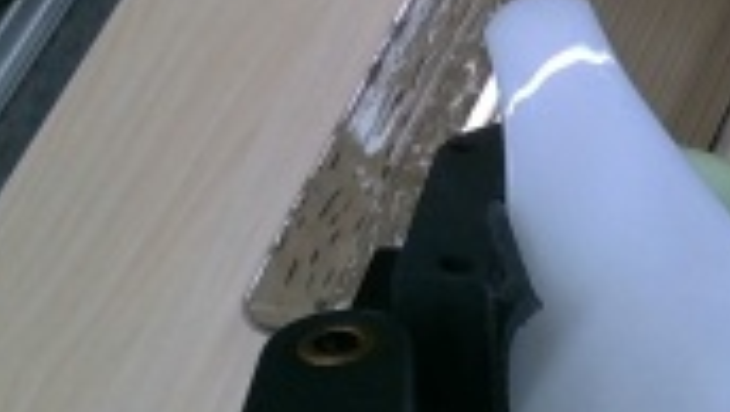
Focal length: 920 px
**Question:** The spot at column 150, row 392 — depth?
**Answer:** 50.8 cm

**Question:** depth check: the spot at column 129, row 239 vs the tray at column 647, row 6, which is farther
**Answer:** The spot at column 129, row 239

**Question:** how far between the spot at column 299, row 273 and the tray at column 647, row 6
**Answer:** 21.8 cm

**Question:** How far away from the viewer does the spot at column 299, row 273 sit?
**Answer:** 44.4 cm

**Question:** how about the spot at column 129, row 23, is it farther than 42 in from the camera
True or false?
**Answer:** False

